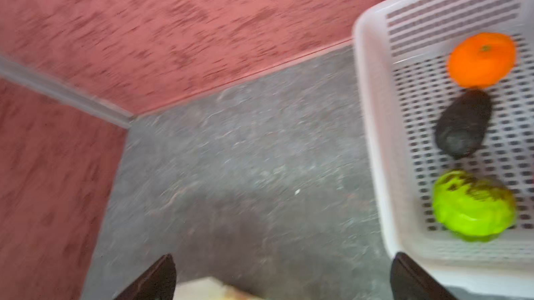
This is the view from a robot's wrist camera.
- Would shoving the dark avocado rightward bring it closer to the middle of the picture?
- No.
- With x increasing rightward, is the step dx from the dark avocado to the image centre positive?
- No.
